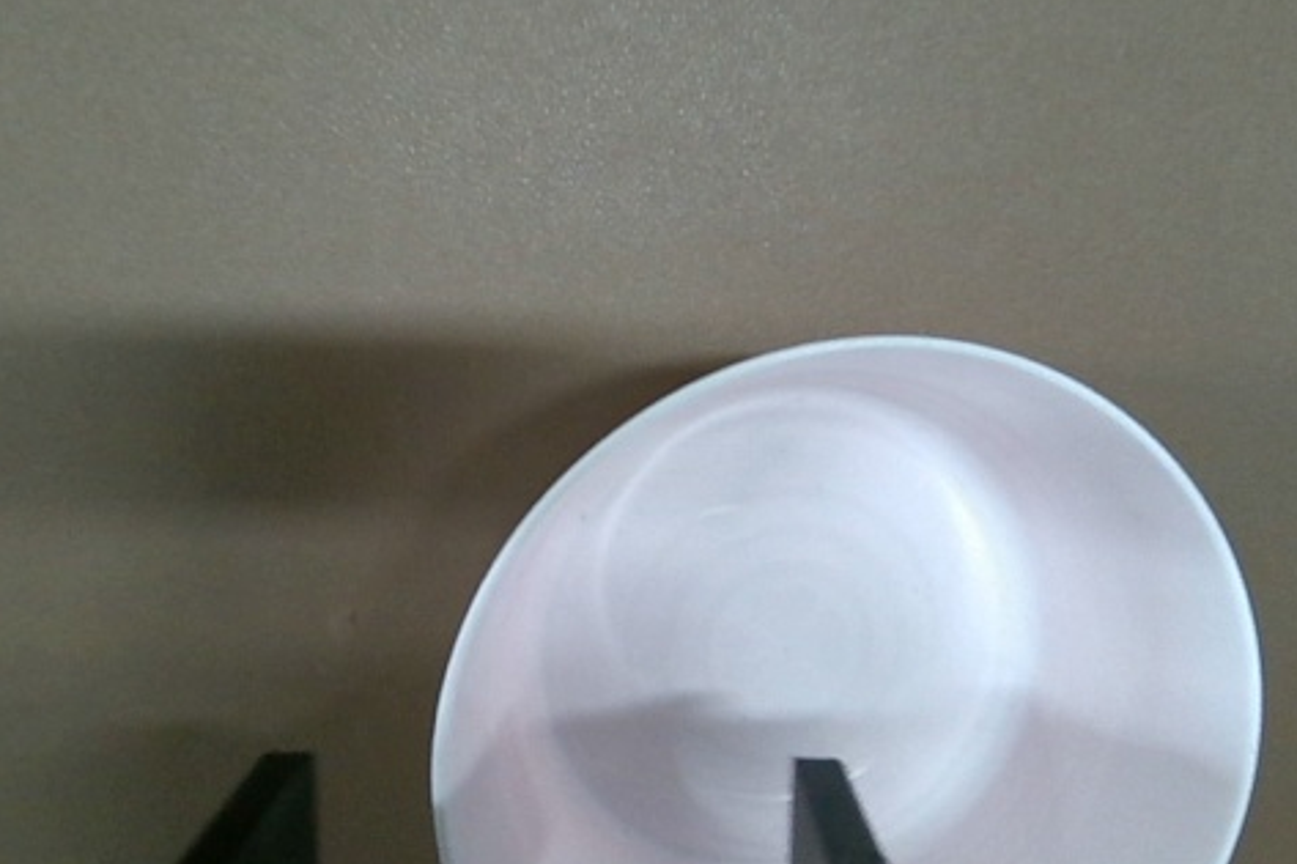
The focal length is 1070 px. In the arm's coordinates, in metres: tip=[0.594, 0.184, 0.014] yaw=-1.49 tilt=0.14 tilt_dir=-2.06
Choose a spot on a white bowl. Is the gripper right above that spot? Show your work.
White bowl: pixel (914, 560)
Where the gripper would land: (548, 754)
Error right in the picture ≈ 0.066 m
Error up in the picture ≈ 0.029 m
Picture right, in the arm's axes = (cos(yaw), sin(yaw)) = (cos(-1.49), sin(-1.49)) = (0.081, -0.997)
Picture up, in the arm's axes = (-sin(yaw), cos(yaw)) = (0.997, 0.081)
Move = error right × picture right + error up × picture up = 0.066 × (0.081, -0.997) + 0.029 × (0.997, 0.081) = (0.034, -0.063) m
New position = tip + move = (0.594, 0.184) + (0.034, -0.063) = (0.628, 0.121) m
Length of the move = √(0.034² + (-0.063)²) = 0.072 m
Lined up (within 0.02 m)? 0.072 ≥ 0.02, so no
